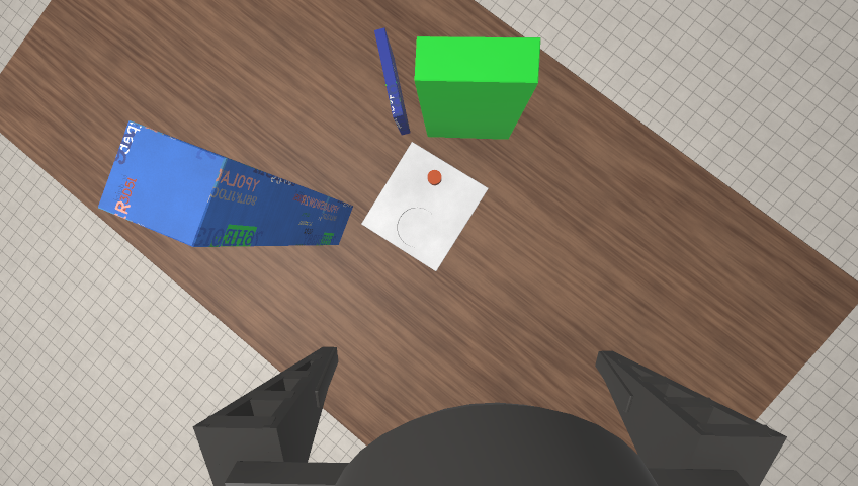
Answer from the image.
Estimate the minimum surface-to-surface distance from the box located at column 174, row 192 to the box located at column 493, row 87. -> 5 inches.
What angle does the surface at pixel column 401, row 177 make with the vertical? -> 90 deg.
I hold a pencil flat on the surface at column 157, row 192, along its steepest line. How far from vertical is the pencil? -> 90 deg.
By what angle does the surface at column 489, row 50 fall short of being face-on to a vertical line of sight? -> 0 deg.
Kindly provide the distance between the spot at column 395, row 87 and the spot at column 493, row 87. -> 5 inches.
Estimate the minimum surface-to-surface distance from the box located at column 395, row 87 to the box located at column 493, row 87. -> 1 inch.
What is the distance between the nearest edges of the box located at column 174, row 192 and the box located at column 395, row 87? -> 5 inches.
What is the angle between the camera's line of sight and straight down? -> 4 deg.
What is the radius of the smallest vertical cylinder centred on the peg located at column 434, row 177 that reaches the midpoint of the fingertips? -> 5 inches.
